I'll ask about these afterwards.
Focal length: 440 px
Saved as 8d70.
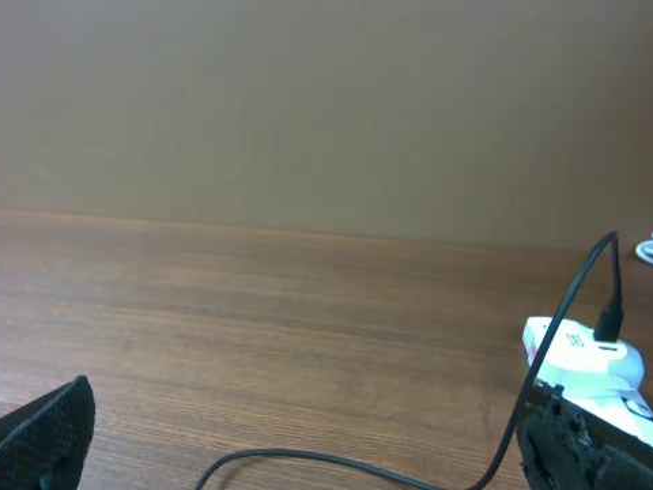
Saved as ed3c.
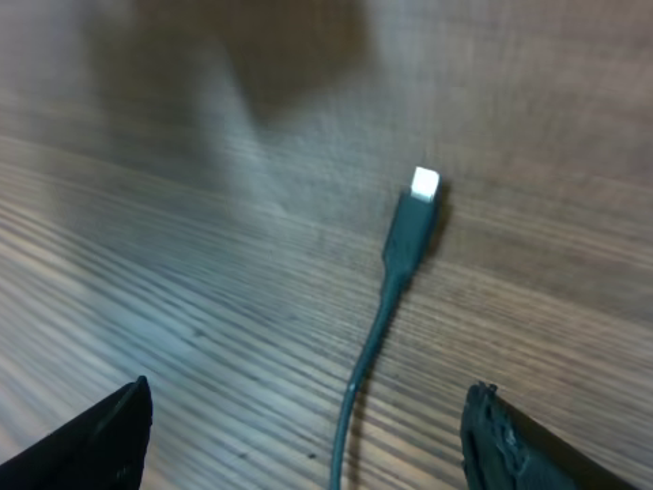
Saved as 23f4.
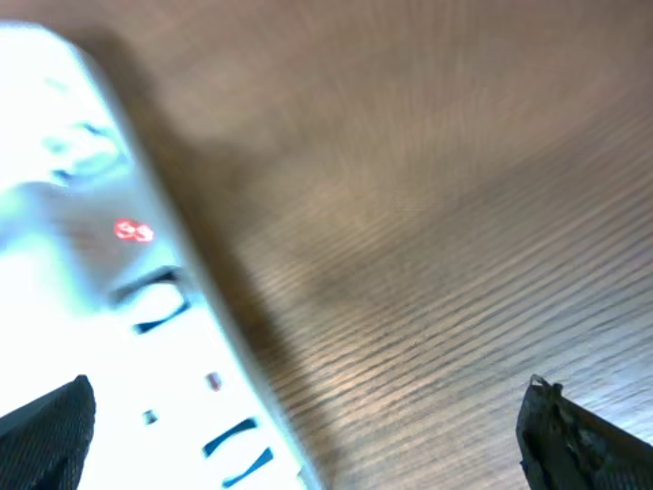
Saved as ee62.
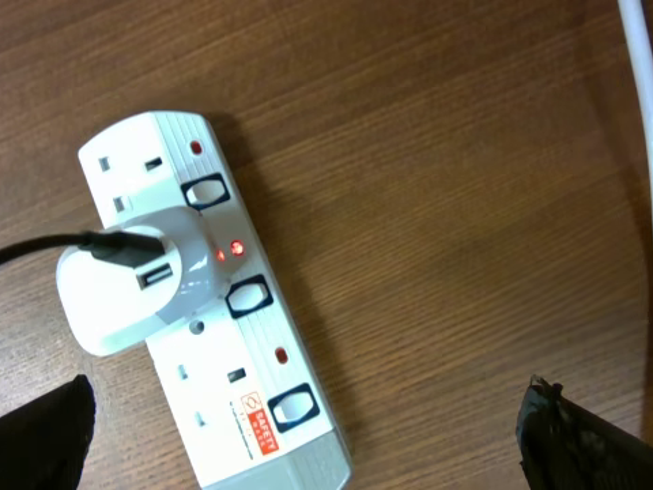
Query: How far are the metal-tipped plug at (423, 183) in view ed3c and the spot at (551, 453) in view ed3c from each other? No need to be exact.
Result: 8 centimetres
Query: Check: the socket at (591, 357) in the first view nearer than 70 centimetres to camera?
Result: Yes
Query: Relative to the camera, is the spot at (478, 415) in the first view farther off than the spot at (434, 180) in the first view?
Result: No
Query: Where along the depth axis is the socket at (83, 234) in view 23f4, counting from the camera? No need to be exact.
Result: 12 centimetres
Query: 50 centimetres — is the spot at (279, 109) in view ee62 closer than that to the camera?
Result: Yes
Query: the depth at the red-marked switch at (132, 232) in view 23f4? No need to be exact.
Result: 14 centimetres
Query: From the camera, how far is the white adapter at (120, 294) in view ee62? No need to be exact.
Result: 17 centimetres
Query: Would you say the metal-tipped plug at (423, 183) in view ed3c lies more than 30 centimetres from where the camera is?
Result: No
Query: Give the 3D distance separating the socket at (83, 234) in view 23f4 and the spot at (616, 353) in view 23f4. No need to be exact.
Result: 17 centimetres
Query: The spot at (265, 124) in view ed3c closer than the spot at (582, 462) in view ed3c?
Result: No
